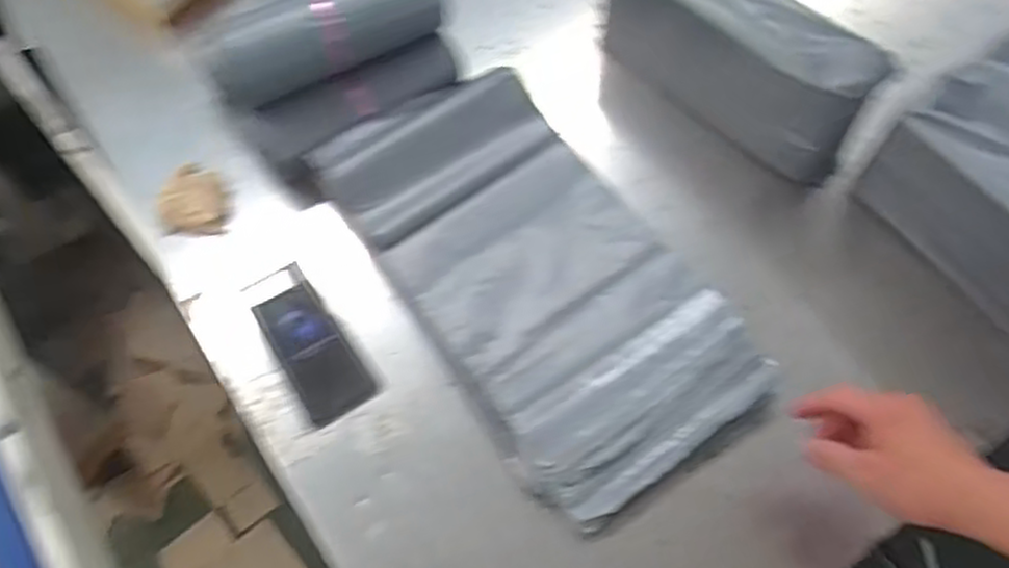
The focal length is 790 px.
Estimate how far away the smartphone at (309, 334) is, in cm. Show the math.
Edges: (271, 273), (348, 412)
True span parallel to the image plane ≈ 15.2 cm
Apparent span = sqrt((348 - 271)^2 + (412 - 273)^2) = 159 px
Depth = focal length * true span / apparent span = 790 * 15.2 / 159 = 75.5 cm
